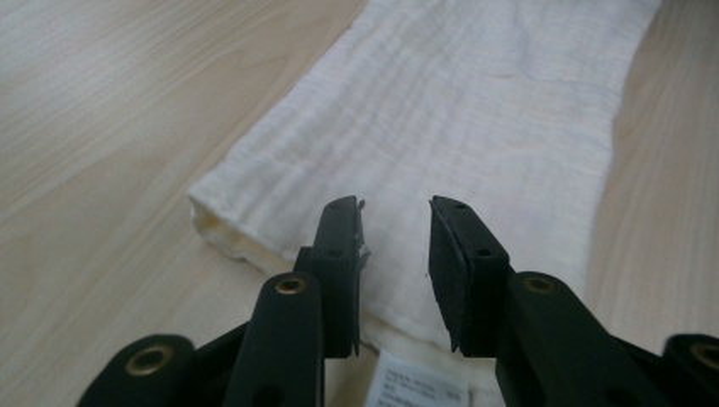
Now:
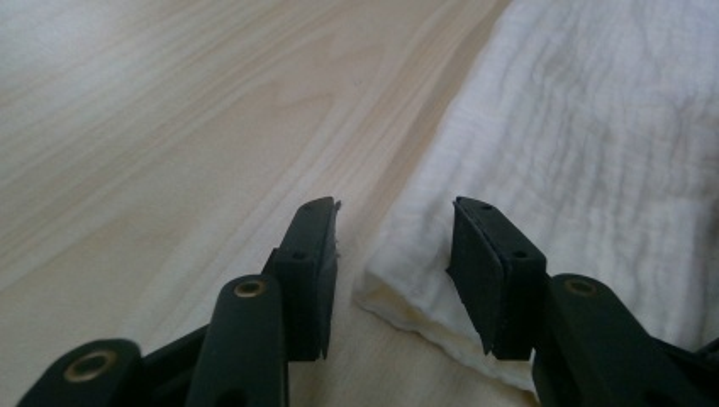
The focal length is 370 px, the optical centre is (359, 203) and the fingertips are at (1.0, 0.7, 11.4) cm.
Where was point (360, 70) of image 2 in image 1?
[310, 37]
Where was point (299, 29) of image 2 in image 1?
[261, 10]
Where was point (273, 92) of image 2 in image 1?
[239, 57]
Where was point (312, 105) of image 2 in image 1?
[270, 65]
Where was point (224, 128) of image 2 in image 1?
[200, 84]
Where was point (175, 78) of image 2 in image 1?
[160, 52]
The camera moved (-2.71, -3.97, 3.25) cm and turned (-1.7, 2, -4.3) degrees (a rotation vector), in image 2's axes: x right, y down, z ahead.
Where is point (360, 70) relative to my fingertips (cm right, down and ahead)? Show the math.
Match in image 1: (310, 37)
Lens distortion: small
Without the rotation = (310, 37) rotated by (1.7, -2, 4.3) degrees = (309, 19)
Shift in x = 309 - 360 = -51 px
Pixels from centre = 309 - 359 = -50 px
Depth = (focal length × move right - pixels from centre × move ahead) / shift = (370 × (-2.71) - (-50) × 3.25) / (-51) = (-1002.7 - (-162.5)) / (-51) = -840.2 / (-51) = 16.5 cm
Right of the camera = (x - centre x) × depth / focal length = (360 - 359) × 16.5 / 370 = 0.0 cm
Down from the camera = (y - centre y) × depth / focal length = (70 - 203) × 16.5 / 370 = -5.9 cm
Offset = (right, down, depth) - fingertips = (0.0, -5.9, 16.5) - (1.0, 0.7, 11.4) = (-1.0, -6.6, 5.1) cm
Would closing now pinch that exact spot? no
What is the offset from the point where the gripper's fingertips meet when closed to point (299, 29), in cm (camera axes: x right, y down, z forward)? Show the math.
Match in image 1: (261, 10)
Lens distortion: small
Without the rotation = (261, 10) rotated by (1.7, -2, 4.3) degrees = (261, -14)
Shift in y = -14 - 29 = -43 px
Pixels from centre = -14 - 203 = -217 px
Depth = (focal length × move down - pixels from centre × move ahead) / shift = (370 × (-3.97) - (-217) × 3.25) / (-43) = (-1468.9 - (-705.25)) / (-43) = -763.65 / (-43) = 17.8 cm
Right of the camera = (x - centre x) × depth / focal length = (299 - 359) × 17.8 / 370 = -2.9 cm
Down from the camera = (y - centre y) × depth / focal length = (29 - 203) × 17.8 / 370 = -8.4 cm
Offset = (right, down, depth) - fingertips = (-2.9, -8.4, 17.8) - (1.0, 0.7, 11.4) = (-3.9, -9.1, 6.4) cm
Would closing now pinch that exact spot? no
